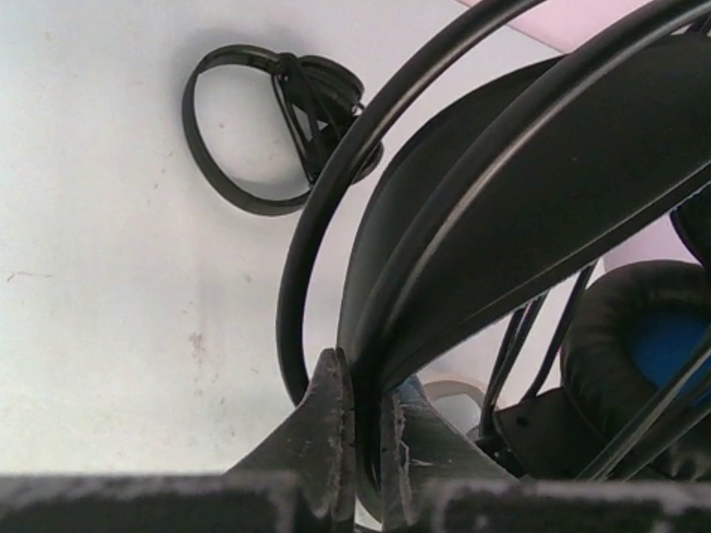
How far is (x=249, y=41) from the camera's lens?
0.604 metres

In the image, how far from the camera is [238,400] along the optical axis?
1.714 ft

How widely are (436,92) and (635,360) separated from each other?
1.875 ft

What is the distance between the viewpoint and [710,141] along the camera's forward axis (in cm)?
12.0

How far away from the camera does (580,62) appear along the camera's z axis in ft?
0.354

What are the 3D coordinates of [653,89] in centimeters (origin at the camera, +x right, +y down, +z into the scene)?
(5.8, -3.5, 12.4)

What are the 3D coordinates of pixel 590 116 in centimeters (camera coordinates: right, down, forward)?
(4.5, -2.9, 12.2)

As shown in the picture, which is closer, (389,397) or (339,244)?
(389,397)

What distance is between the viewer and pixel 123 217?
498mm

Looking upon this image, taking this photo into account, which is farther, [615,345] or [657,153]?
[615,345]

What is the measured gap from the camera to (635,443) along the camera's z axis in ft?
0.593

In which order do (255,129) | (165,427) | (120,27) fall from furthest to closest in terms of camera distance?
(255,129), (120,27), (165,427)

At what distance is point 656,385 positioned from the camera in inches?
8.58

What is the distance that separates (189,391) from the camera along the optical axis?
50.0 cm

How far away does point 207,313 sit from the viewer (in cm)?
52.3

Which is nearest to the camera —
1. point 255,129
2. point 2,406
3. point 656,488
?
point 656,488

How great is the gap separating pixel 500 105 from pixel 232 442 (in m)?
0.440

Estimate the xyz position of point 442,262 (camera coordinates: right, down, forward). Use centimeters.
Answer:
(1.5, -0.1, 11.3)

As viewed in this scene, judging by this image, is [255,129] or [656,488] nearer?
[656,488]

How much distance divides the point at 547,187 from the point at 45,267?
0.424 meters

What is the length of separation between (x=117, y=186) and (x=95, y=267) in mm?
66

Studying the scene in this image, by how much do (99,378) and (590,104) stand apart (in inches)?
16.66
